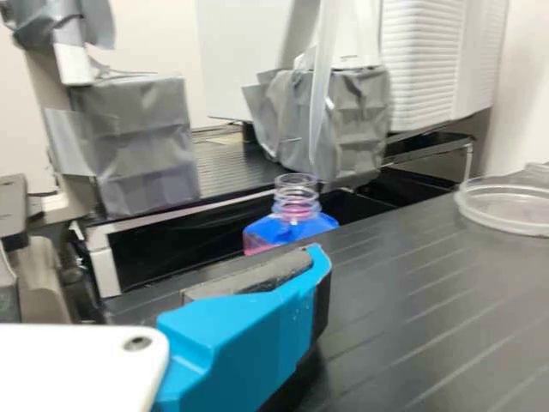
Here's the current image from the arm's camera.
- between the point at (x=377, y=396) and the point at (x=7, y=142) which is further from camera
A: the point at (x=377, y=396) B: the point at (x=7, y=142)
- B
- Is the point at (x=467, y=291) more distant from the camera than 40 cm?
A: Yes B: No
- B
- Which one is closer up, the point at (x=65, y=299) or the point at (x=487, y=373)?
A: the point at (x=487, y=373) B: the point at (x=65, y=299)
- A
- Can you see whether the point at (x=332, y=319) or the point at (x=123, y=119) is farther from the camera?
A: the point at (x=123, y=119) B: the point at (x=332, y=319)
- A
- I want to know how far the point at (x=377, y=396) is from the point at (x=123, y=119).
A: 40.6 cm B: 12.0 cm C: 27.0 cm D: 18.0 cm
- C
